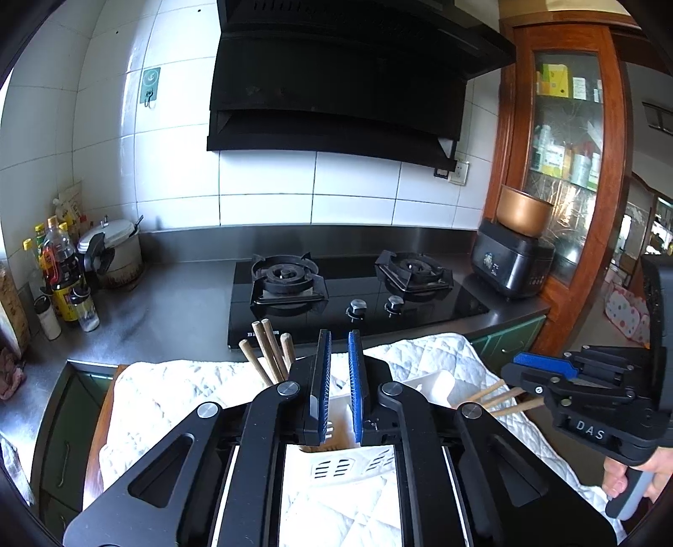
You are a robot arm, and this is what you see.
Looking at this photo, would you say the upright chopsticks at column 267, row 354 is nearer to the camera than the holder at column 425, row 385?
yes
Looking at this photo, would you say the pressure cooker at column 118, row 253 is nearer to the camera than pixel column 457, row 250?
yes
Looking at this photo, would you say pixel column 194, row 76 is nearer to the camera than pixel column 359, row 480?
no
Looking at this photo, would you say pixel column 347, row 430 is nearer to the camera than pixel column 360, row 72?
yes
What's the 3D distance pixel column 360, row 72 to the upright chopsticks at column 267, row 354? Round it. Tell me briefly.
roughly 83 cm
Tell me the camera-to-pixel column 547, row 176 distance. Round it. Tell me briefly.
Somewhere near 80 cm.
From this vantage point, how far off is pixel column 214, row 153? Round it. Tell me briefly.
Somewhere near 71 cm.
